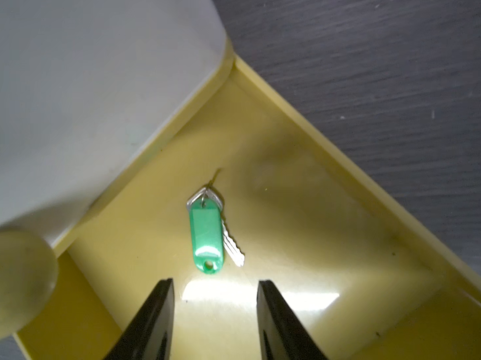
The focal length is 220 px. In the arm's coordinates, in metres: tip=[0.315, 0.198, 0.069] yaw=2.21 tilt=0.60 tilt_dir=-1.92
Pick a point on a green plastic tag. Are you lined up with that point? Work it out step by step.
Green plastic tag: pixel (205, 216)
Spot straight below the gripper: (250, 248)
Offset right in the picture ≈ -0.028 m
Offset up in the picture ≈ 0.019 m
Picture right, in the arm's axes = (cos(yaw), sin(yaw)) = (cos(2.21), sin(2.21)) = (-0.597, 0.803)
Picture up, in the arm's axes = (-sin(yaw), cos(yaw)) = (-0.803, -0.597)
Move = offset right × picture right + offset up × picture up = -0.028 × (-0.597, 0.803) + 0.019 × (-0.803, -0.597) = (0.001, -0.034) m
Goal = tip + move = (0.315, 0.198) + (0.001, -0.034) = (0.316, 0.164) m
Distance to move = √(0.001² + (-0.034)²) = 0.034 m
Lined up (within 0.02 m)? 0.034 ≥ 0.02, so no
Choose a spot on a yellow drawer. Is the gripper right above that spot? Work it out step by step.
Yellow drawer: pixel (383, 296)
Spot straight below the gripper: (250, 248)
Offset right in the picture ≈ 0.075 m
Offset up in the picture ≈ -0.017 m
Picture right, in the arm's axes = (cos(yaw), sin(yaw)) = (cos(2.21), sin(2.21)) = (-0.597, 0.803)
Picture up, in the arm's axes = (-sin(yaw), cos(yaw)) = (-0.803, -0.597)
Move = offset right × picture right + offset up × picture up = 0.075 × (-0.597, 0.803) + (-0.017) × (-0.803, -0.597) = (-0.031, 0.070) m
Goal = tip + move = (0.315, 0.198) + (-0.031, 0.070) = (0.284, 0.268) m
Distance to move = √((-0.031)² + 0.070²) = 0.077 m
Lined up (within 0.02 m)? 0.077 ≥ 0.02, so no
